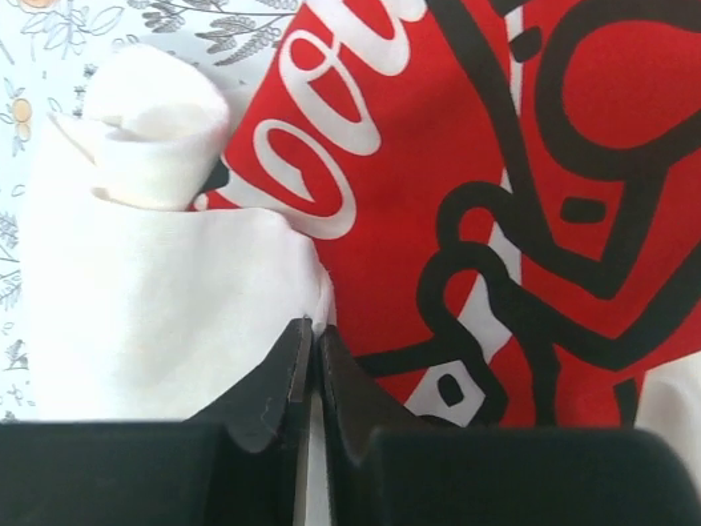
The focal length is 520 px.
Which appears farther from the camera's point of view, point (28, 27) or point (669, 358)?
point (28, 27)

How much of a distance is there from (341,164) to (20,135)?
188 mm

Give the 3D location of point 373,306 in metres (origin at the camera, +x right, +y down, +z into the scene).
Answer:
(0.007, 0.013, 0.157)

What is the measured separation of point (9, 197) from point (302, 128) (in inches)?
7.65

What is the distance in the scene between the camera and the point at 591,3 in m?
0.126

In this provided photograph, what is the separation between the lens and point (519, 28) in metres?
0.130

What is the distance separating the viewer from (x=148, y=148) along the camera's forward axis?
0.146 m

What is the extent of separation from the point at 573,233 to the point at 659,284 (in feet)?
0.079

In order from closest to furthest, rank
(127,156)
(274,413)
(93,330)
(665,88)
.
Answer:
(274,413)
(665,88)
(127,156)
(93,330)

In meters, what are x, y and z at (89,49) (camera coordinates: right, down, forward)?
(-0.112, -0.092, 0.218)

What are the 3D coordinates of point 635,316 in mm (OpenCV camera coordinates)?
(74, 14, 139)

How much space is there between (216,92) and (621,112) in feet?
0.373

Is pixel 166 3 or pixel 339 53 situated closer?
pixel 339 53

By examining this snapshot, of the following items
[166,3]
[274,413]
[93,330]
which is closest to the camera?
[274,413]

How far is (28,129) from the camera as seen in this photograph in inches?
9.47

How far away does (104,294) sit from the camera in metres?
0.163

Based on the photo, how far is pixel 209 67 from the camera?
0.196 meters

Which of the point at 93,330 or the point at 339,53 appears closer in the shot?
the point at 339,53

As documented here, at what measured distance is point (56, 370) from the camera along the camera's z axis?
0.184m

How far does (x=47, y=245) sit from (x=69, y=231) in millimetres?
14

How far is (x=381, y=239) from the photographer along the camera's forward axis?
153mm

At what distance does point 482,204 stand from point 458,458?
0.391 feet

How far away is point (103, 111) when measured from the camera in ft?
0.584
